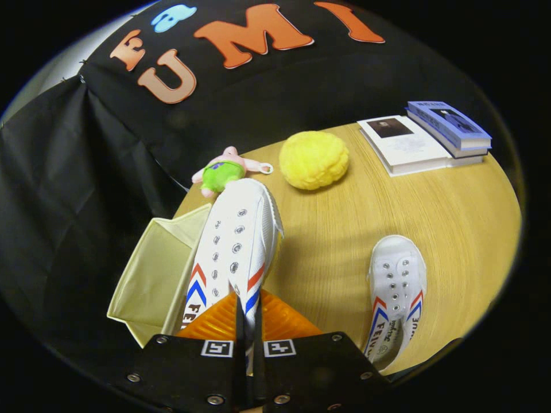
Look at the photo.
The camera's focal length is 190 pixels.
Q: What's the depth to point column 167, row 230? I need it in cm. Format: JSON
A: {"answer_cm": 35.5}
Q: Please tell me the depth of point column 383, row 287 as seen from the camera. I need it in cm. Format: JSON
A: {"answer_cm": 19.2}
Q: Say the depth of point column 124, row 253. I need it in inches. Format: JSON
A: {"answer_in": 27.4}
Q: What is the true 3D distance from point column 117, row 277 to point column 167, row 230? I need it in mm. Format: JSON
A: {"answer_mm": 675}
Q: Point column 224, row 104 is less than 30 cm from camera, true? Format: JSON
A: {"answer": false}
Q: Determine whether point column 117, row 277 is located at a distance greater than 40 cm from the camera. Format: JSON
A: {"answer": true}
